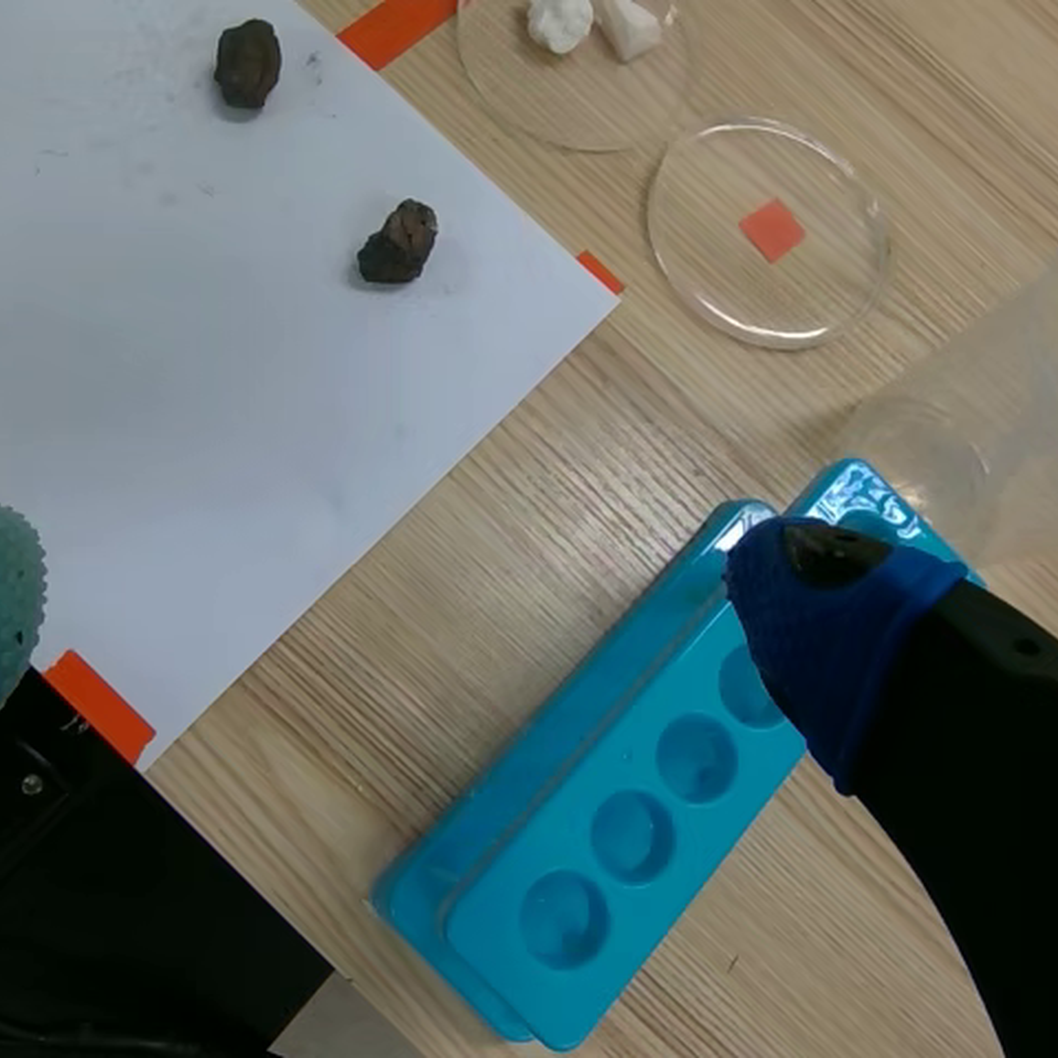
Give me the width of the dark rock @ (395, 254), please. 16 millimetres.
Determine the length of the dark rock @ (395, 254). 29 millimetres.
